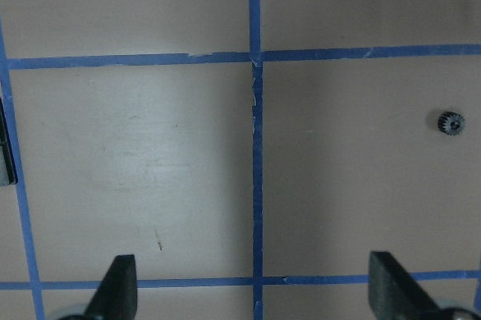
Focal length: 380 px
- Is the gear leftwards compared to the claw? (Y/N)
- N
- In the camera on the hand, the gear is how much up or down from the gripper center line? Roughly is fine. Reply in plain English.
- Roughly 35 mm up.
- Still short of the gear after the jaws advance 90 mm straight ahead? (Y/N)
- Y
